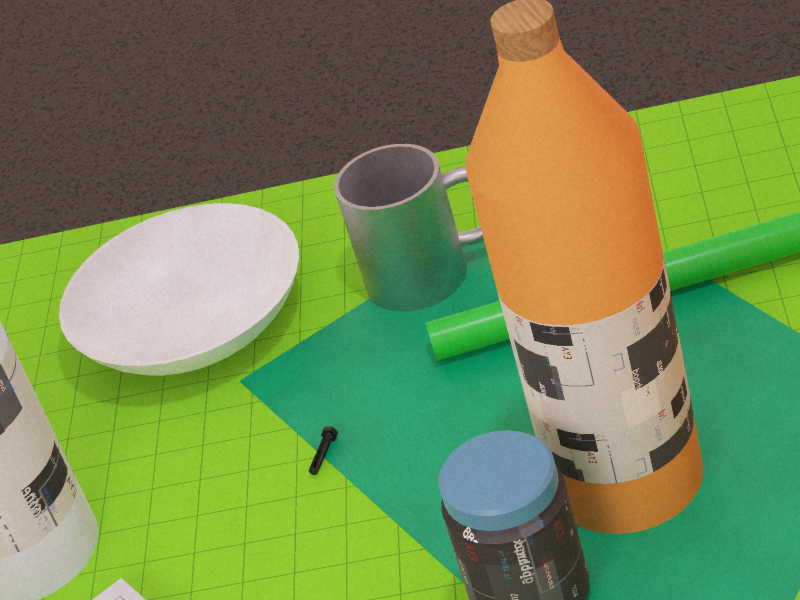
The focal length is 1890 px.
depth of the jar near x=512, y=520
0.95 meters
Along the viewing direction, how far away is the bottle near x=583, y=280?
0.93 meters
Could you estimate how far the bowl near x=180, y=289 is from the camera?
1.31 meters
